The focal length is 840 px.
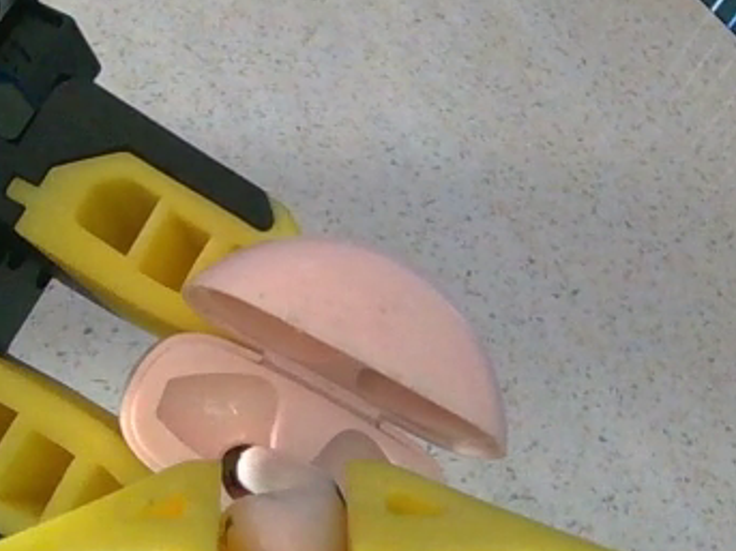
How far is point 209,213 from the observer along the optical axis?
13.0 cm

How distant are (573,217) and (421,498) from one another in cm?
41.8

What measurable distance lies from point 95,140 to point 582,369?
13.41 inches

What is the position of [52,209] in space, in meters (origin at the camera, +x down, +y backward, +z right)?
(-0.010, -0.121, -0.047)

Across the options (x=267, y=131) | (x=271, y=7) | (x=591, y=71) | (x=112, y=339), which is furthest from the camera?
(x=591, y=71)

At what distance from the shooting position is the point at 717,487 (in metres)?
0.41

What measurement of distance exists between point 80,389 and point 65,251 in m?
0.24

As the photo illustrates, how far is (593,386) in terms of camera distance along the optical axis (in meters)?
0.42

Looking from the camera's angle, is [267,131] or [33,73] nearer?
[33,73]

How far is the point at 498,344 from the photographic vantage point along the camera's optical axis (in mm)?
421

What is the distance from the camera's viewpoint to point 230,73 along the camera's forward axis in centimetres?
47.3

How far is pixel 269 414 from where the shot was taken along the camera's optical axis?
121mm

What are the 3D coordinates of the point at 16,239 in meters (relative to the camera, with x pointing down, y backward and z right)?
(-0.006, -0.129, -0.056)

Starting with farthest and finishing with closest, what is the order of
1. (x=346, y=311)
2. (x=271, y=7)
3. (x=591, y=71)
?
(x=591, y=71), (x=271, y=7), (x=346, y=311)

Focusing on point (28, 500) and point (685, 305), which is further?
point (685, 305)

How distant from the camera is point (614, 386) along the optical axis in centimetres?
42.6

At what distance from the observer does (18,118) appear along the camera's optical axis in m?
0.12

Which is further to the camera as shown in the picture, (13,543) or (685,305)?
(685,305)

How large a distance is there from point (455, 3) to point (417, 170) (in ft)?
0.54

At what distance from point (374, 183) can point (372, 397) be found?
344mm

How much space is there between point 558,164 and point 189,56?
0.739 feet

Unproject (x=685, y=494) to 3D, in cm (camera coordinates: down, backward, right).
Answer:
(9.7, -40.4, 14.1)

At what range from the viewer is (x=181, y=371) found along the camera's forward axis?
119mm
